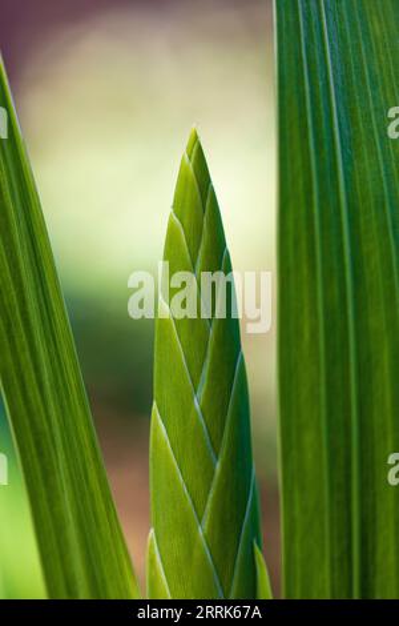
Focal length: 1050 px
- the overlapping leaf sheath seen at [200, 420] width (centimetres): 1.8
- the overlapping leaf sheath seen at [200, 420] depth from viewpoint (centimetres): 19.2
